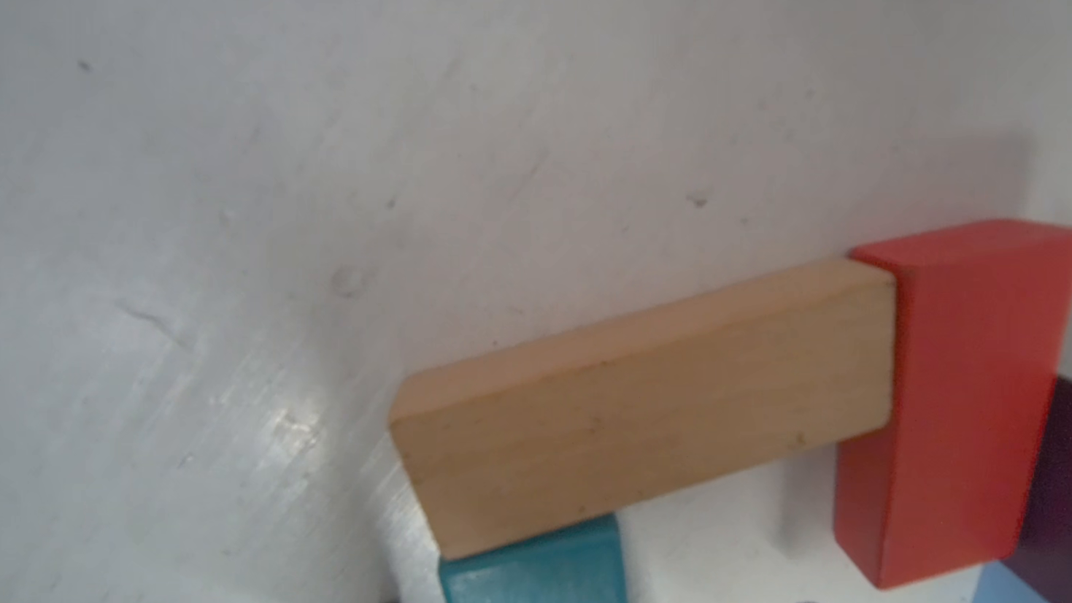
Range to the teal block located at (537, 596), in cm? Just the number.
8.2
Before I go further, how long is the plain tan wooden block located at (546, 431), in cm? Just the number.
7.6
Calculate the distance from the red rectangular block located at (931, 477) to the plain tan wooden block located at (546, 431). In cm, please. Just the number.
7.0
